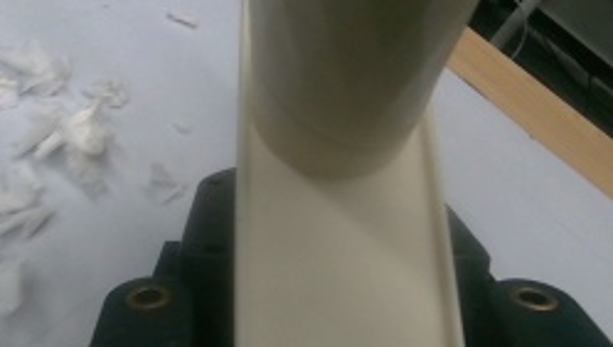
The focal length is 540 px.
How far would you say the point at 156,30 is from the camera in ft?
0.87

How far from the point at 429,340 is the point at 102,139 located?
7.03 inches

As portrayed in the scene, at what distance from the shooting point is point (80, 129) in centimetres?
21.4

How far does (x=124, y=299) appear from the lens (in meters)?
0.07

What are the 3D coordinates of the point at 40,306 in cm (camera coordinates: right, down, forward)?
(-8.7, 4.4, 16.7)

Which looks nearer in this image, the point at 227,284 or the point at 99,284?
the point at 227,284

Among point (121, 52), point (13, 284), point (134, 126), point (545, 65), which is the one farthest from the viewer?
point (545, 65)

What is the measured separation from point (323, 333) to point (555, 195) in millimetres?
267

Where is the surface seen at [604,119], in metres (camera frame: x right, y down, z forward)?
(0.859, -0.155, 1.619)

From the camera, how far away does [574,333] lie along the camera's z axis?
0.07 metres

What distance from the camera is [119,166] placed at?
0.692 feet

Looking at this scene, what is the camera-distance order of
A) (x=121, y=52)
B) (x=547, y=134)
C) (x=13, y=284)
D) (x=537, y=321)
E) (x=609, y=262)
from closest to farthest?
(x=537, y=321) < (x=13, y=284) < (x=121, y=52) < (x=609, y=262) < (x=547, y=134)

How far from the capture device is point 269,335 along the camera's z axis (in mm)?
71

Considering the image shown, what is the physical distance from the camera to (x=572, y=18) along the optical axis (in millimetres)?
1484

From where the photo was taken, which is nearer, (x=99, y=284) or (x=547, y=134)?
(x=99, y=284)

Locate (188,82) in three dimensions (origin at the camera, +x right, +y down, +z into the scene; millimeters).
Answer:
(-56, -43, 253)

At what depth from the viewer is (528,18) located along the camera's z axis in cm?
154.4

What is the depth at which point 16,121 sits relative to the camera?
8.08 inches

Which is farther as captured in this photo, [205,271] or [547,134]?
[547,134]

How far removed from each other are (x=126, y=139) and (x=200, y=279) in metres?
0.16

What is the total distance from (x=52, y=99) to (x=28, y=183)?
44mm

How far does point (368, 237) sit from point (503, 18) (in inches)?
66.16

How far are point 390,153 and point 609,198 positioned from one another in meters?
0.28
